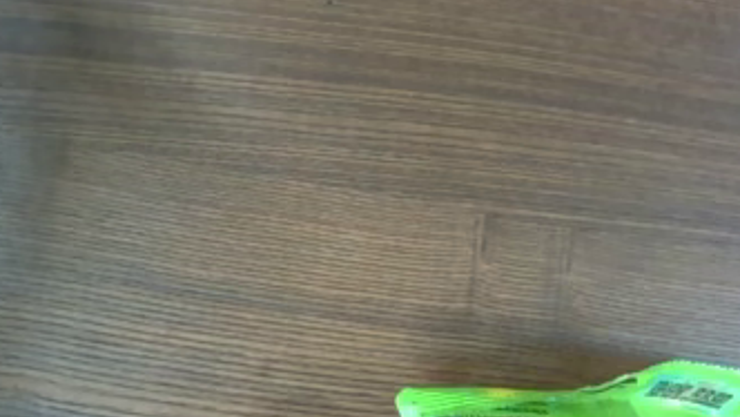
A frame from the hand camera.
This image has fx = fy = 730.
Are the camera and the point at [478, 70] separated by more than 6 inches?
Yes.

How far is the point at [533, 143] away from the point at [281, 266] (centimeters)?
11

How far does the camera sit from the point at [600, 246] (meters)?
0.30

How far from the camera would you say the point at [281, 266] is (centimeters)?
27

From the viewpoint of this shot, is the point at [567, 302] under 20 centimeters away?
No.

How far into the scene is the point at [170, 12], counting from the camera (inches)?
11

